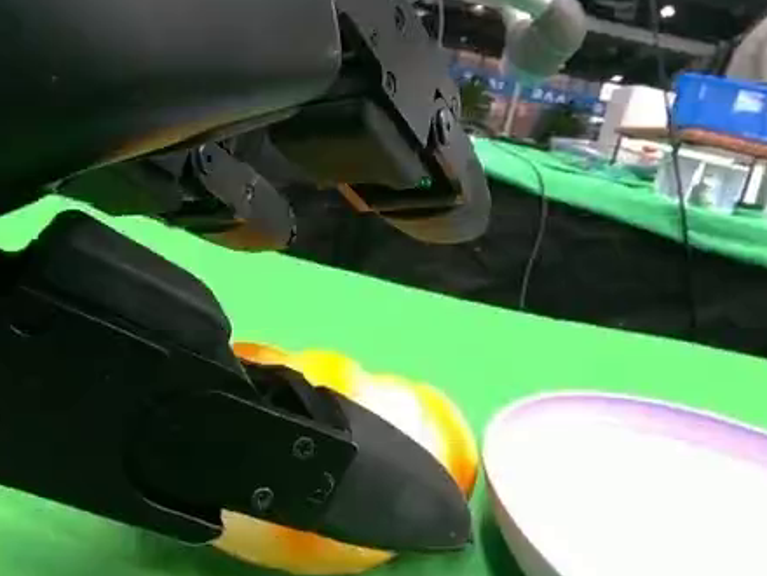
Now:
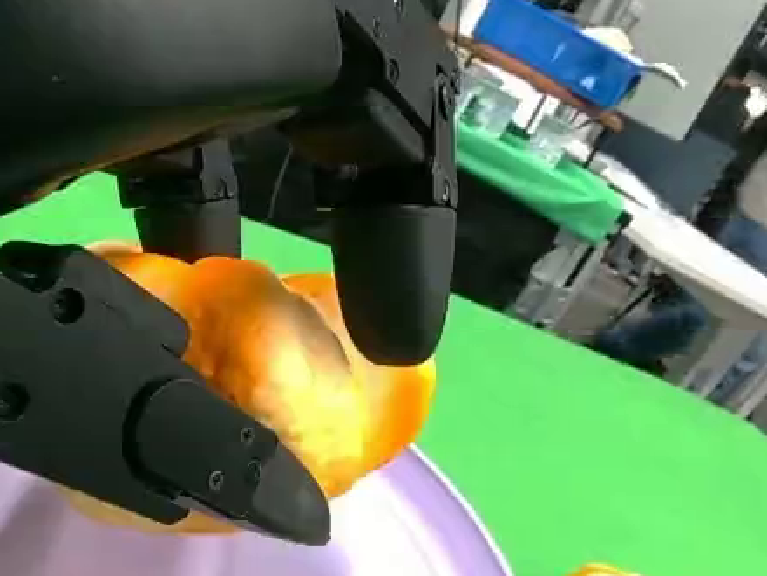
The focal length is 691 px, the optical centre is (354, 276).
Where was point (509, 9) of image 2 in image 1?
[707, 91]
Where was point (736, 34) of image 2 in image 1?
out of view
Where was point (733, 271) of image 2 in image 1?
out of view
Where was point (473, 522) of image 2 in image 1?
out of view
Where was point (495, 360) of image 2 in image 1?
out of view
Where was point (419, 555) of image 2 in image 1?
out of view
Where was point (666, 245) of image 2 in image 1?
out of view
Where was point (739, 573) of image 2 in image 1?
out of view
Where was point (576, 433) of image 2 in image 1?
out of view
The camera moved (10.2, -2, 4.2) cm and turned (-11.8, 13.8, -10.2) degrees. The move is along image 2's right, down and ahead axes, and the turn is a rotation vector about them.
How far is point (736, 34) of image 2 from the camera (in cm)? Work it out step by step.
Match in image 1: out of view, so can't triangulate
Estimated depth ≈ 112.6 cm
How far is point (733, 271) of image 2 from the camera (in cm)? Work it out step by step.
Match in image 1: out of view, so can't triangulate
Estimated depth ≈ 121.6 cm
